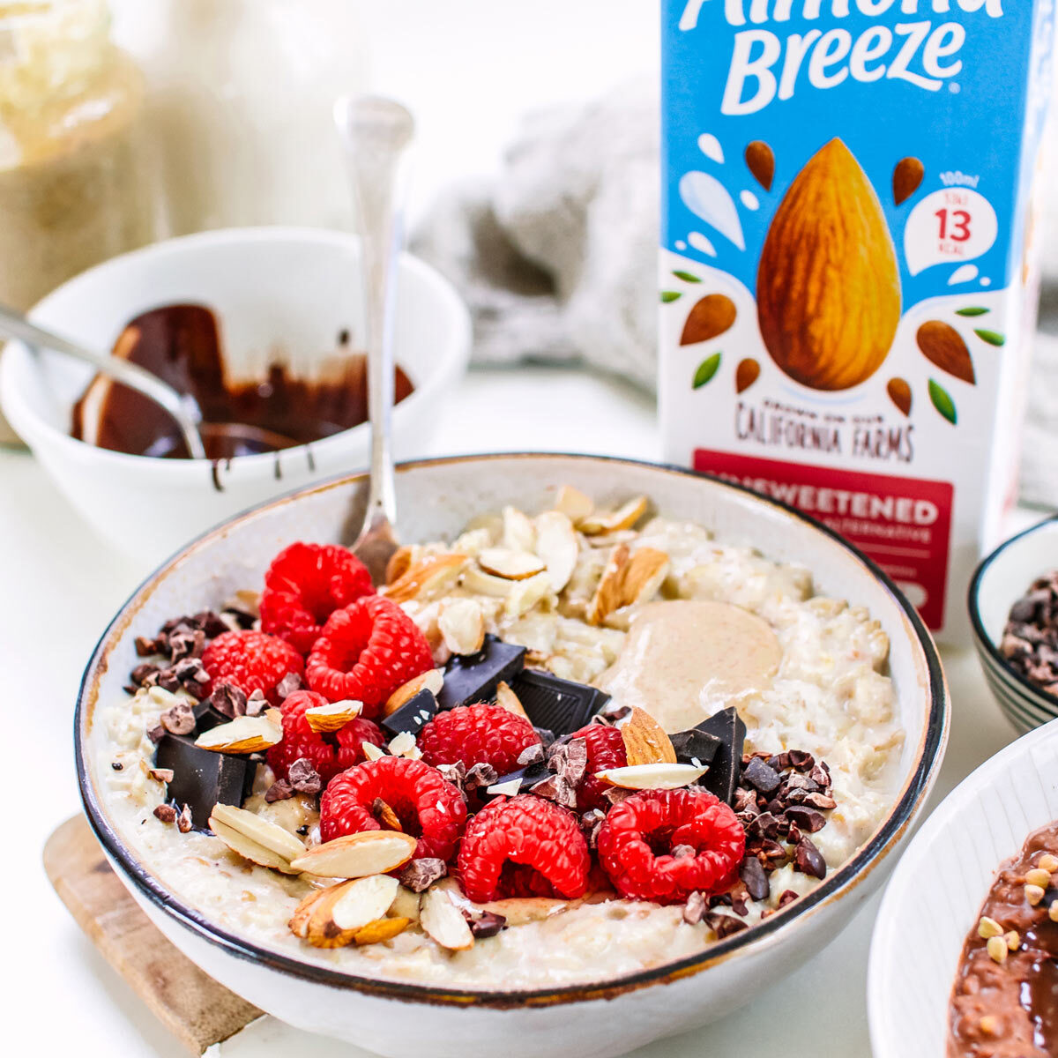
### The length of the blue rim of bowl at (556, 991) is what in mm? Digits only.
137

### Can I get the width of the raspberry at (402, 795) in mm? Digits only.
18

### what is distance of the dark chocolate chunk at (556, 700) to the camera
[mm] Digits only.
361

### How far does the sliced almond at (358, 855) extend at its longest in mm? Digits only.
22

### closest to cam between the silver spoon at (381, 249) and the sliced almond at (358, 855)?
sliced almond

